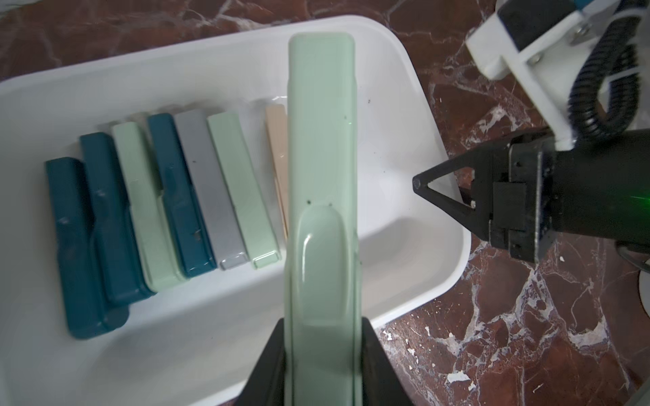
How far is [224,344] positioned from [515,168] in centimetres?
25.6

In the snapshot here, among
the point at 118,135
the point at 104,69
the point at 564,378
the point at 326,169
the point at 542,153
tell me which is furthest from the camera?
the point at 564,378

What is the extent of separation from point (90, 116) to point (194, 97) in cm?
8.6

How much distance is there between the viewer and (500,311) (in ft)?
0.901

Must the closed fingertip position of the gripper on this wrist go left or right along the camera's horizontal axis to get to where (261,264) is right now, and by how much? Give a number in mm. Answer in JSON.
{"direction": "left", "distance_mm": 57}

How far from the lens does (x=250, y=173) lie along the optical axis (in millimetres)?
212

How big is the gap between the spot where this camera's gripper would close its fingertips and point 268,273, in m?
0.153

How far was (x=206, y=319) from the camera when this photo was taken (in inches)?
8.70

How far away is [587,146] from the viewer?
122 mm

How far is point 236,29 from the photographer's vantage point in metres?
0.268

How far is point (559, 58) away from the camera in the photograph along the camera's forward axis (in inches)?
5.15

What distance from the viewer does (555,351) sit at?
10.97 inches

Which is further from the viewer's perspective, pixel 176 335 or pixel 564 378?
pixel 564 378

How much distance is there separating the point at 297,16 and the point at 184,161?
0.220m

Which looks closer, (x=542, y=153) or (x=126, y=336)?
(x=542, y=153)

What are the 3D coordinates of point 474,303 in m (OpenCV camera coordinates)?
(0.181, 0.115, 0.272)

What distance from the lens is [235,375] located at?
0.576 feet

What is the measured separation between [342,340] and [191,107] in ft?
0.805

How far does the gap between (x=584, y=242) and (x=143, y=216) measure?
1.716 ft

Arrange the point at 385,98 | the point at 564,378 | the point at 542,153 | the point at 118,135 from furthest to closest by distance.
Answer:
1. the point at 564,378
2. the point at 385,98
3. the point at 118,135
4. the point at 542,153

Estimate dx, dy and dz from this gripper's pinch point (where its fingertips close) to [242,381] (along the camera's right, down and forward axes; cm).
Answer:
(-6.0, 7.5, 7.3)

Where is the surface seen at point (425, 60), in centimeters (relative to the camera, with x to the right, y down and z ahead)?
(13.8, -17.9, 30.6)

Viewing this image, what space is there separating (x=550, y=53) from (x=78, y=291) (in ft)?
1.191

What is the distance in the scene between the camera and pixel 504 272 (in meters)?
0.283

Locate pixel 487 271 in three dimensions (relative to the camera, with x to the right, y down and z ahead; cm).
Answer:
(20.2, 8.1, 28.0)

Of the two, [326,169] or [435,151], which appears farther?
[435,151]

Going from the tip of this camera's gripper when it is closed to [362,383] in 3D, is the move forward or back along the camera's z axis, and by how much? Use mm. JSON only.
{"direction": "back", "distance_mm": 21}
